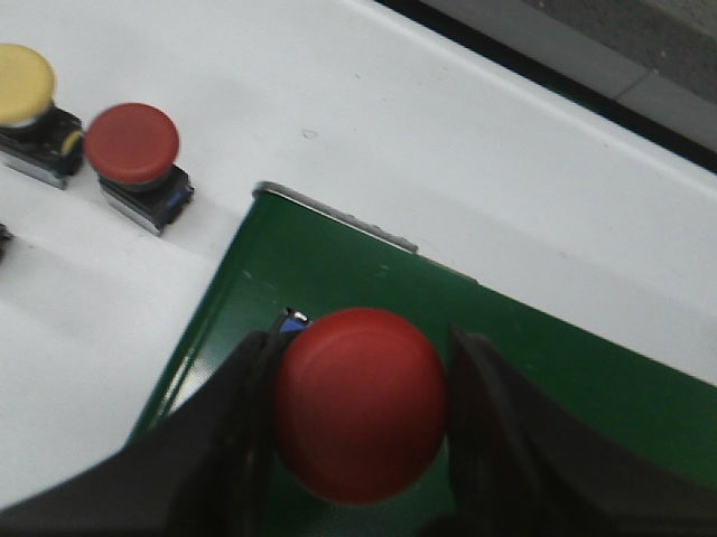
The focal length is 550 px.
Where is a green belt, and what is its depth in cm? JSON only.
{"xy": [560, 382], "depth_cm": 25.1}
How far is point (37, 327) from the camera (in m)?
0.27
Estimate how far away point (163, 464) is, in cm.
7.0
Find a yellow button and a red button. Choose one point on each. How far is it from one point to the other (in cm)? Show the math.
Yellow button: pixel (22, 84), depth ≈ 23.0 cm
Red button: pixel (359, 408), depth ≈ 11.0 cm
Offset across the image ≈ 17.1 cm
Depth offset = 23.0 − 11.0 = 12.0 cm
Straight-line distance = √(offset across the image² + depth offset²) = √(17.1² + 12.0²) = 20.9 cm
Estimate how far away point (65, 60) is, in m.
0.32
